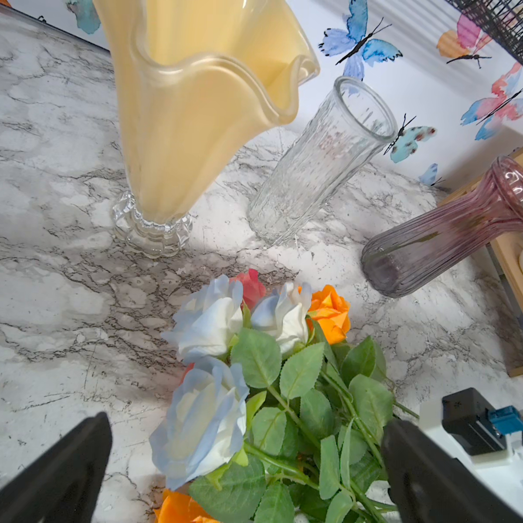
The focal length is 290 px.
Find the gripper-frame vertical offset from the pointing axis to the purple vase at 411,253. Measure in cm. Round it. Down 8cm.
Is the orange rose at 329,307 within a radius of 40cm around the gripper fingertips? Yes.
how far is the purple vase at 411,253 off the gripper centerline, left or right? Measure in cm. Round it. Right 23cm.
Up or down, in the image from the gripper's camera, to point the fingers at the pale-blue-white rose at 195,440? Down.
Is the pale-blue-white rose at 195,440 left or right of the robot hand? Left.
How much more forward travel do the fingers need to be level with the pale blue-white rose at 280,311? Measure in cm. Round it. 13cm.
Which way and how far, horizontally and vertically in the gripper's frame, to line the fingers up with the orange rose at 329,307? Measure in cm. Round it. Right 8cm, then down 8cm.
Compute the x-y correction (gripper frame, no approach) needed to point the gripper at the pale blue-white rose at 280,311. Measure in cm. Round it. Right 3cm, then down 4cm.
